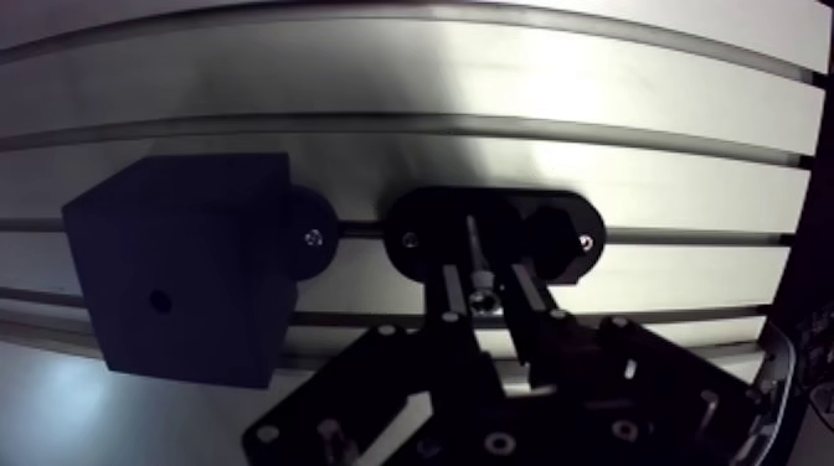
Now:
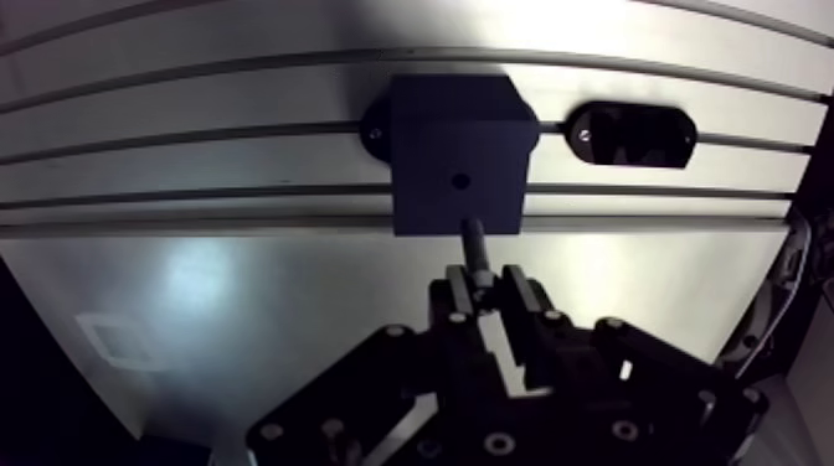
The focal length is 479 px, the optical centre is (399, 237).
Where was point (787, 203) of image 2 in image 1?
[761, 320]
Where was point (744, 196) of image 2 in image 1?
[695, 317]
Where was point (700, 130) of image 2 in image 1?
[611, 224]
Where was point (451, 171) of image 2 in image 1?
[149, 287]
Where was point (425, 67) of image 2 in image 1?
[180, 146]
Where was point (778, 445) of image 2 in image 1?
out of view
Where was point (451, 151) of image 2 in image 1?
[140, 257]
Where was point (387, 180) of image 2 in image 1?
hidden
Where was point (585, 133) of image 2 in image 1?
[412, 236]
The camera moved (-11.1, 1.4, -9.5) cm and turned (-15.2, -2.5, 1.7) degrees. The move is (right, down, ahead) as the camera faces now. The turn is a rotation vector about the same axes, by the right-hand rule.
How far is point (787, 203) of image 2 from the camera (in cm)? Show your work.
Match in image 1: (761, 320)
Lens distortion: too large to triangulate
Depth by eye ≈ 33.3 cm
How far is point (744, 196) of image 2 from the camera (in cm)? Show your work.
Match in image 1: (695, 317)
Lens distortion: too large to triangulate
Depth by eye ≈ 33.7 cm
